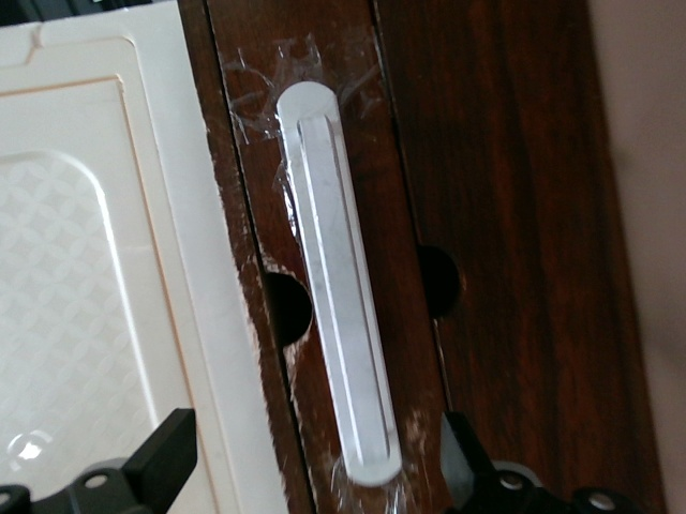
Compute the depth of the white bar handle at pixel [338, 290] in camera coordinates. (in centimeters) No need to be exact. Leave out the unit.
20
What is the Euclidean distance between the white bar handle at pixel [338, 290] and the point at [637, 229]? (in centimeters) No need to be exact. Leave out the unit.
16
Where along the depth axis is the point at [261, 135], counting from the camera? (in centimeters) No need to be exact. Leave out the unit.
21
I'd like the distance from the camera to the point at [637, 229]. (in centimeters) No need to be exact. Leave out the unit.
22
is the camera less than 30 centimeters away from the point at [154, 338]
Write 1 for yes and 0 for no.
1
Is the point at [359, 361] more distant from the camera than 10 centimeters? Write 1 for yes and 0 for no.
1
